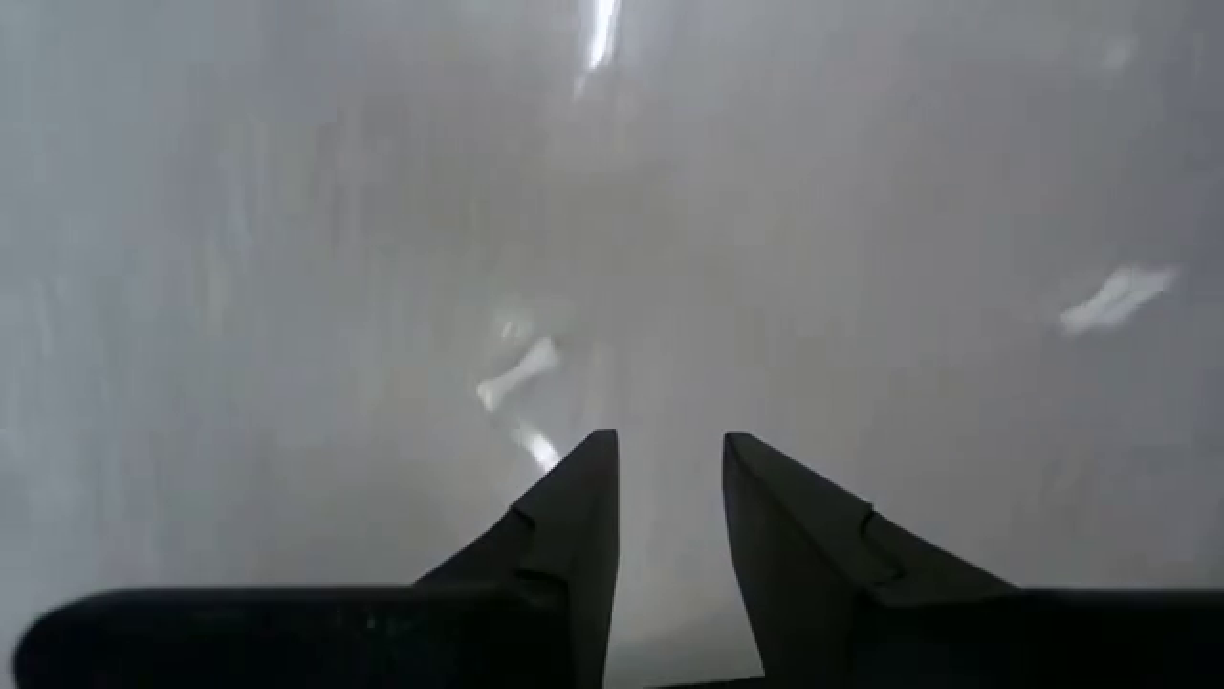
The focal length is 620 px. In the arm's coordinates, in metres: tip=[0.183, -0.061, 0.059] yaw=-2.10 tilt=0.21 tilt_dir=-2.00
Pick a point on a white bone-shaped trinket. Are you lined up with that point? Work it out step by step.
White bone-shaped trinket: at (517, 376)
Spot straight below the gripper: (606, 346)
Error right in the picture ≈ -0.024 m
Error up in the picture ≈ -0.007 m
Picture right, in the arm's axes = (cos(yaw), sin(yaw)) = (cos(-2.10), sin(-2.10)) = (-0.505, -0.863)
Picture up, in the arm's axes = (-sin(yaw), cos(yaw)) = (0.863, -0.505)
Move = error right × picture right + error up × picture up = -0.024 × (-0.505, -0.863) + (-0.007) × (0.863, -0.505) = (0.006, 0.024) m
Goal = tip + move = (0.183, -0.061) + (0.006, 0.024) = (0.189, -0.037) m
Length of the move = √(0.006² + 0.024²) = 0.025 m
Lined up (within 0.02 m)? 0.025 ≥ 0.02, so no
